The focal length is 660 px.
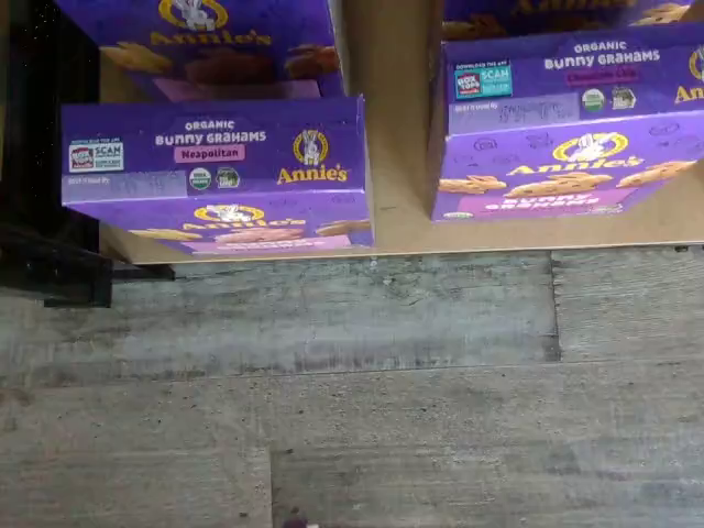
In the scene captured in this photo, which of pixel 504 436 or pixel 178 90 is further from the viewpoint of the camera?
pixel 504 436

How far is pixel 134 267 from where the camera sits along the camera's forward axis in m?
0.510

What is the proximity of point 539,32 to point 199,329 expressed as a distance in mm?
353

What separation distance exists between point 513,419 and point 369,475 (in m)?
0.125

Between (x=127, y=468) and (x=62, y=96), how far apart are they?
0.298 meters

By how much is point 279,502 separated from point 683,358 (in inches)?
13.60

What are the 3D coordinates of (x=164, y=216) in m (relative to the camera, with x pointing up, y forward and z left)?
(0.029, 0.327, 0.097)

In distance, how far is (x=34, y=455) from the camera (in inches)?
22.03

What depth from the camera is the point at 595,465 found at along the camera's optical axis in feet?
1.732

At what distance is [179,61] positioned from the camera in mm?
393

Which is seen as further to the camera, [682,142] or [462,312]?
[462,312]

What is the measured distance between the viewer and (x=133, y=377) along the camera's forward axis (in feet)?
1.847

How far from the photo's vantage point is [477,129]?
29.5cm

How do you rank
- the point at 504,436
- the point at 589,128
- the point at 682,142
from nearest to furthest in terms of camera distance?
the point at 589,128, the point at 682,142, the point at 504,436

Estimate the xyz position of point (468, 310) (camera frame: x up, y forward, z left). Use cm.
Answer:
(-2.9, 55.2, -8.9)

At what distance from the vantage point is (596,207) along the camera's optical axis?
0.453m

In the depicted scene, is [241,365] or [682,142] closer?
[682,142]

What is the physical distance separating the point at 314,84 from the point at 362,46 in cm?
10.1

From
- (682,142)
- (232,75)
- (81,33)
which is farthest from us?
(81,33)

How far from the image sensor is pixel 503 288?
1.813 feet

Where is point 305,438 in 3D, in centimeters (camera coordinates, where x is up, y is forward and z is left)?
(-13.4, 54.6, 4.6)

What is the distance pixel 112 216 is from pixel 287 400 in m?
0.268

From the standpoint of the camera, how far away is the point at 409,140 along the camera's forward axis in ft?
1.637
